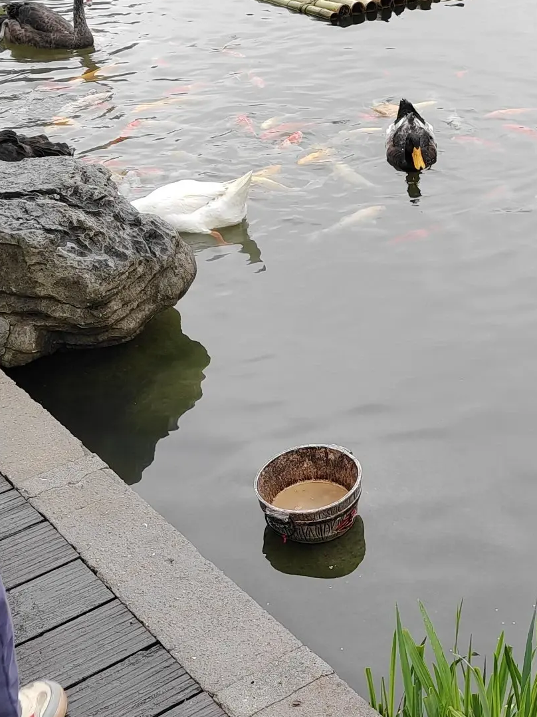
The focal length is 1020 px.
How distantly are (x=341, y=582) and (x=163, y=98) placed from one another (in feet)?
21.1

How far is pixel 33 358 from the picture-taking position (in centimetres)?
532

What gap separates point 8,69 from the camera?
10681 mm

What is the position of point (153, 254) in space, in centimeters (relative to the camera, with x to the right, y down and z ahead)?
(-58, -53, 548)

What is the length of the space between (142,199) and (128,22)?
550 centimetres

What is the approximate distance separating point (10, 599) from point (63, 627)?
0.76 ft

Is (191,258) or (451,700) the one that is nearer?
(451,700)

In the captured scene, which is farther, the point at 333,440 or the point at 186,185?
the point at 186,185

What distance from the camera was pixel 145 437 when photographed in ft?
16.4

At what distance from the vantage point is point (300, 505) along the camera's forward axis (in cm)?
420

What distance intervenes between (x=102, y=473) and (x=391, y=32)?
811 centimetres

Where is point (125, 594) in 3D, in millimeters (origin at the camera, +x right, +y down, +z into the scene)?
(-427, 716, 3103)

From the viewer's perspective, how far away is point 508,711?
234cm

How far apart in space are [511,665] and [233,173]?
5959mm

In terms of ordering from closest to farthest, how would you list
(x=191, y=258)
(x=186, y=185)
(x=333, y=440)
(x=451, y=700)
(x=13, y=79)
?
1. (x=451, y=700)
2. (x=333, y=440)
3. (x=191, y=258)
4. (x=186, y=185)
5. (x=13, y=79)

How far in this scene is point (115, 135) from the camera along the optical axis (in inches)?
342

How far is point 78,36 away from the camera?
10.8 meters

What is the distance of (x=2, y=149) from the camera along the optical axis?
6353 millimetres

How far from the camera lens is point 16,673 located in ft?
8.26

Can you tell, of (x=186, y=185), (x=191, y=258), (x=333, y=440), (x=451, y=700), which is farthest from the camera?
(x=186, y=185)

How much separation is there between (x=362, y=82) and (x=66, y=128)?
260 centimetres

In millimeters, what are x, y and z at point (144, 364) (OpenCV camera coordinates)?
(-651, 41, 5582)

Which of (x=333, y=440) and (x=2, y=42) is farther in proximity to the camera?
(x=2, y=42)
